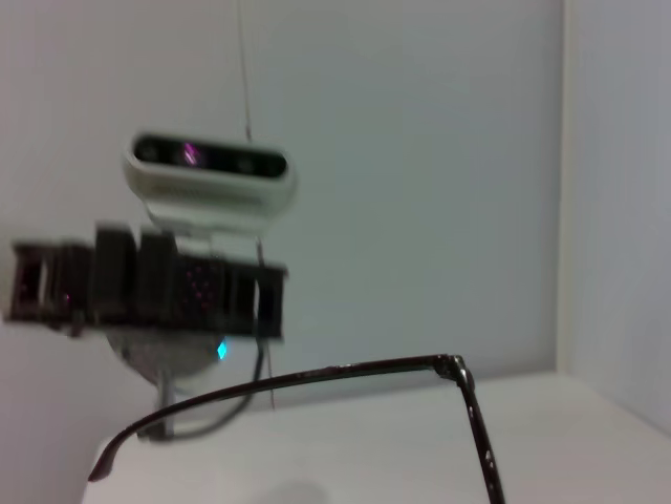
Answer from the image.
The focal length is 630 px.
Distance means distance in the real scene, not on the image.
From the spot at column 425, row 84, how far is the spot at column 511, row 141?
It's about 0.127 metres.
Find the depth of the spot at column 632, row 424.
0.657 metres, roughly.
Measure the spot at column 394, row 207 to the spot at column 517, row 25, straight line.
Straight line: 0.252 metres.
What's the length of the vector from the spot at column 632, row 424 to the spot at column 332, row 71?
roughly 0.492 metres
